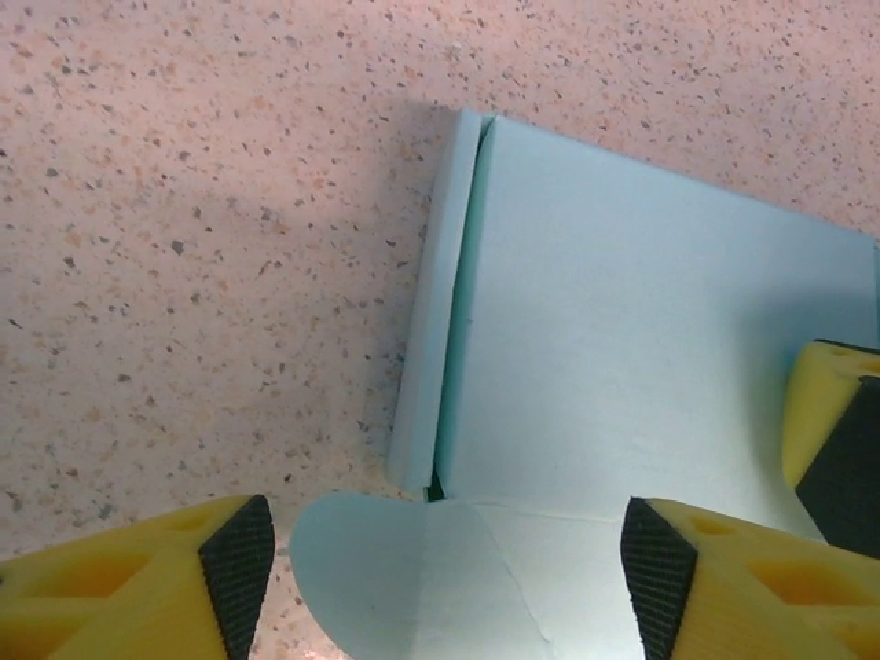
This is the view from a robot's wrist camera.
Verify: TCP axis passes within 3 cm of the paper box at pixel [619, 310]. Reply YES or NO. NO
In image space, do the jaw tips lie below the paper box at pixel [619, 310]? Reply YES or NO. YES
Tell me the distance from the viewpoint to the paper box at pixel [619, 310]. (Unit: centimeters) 15.0 cm
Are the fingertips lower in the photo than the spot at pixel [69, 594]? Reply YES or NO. NO
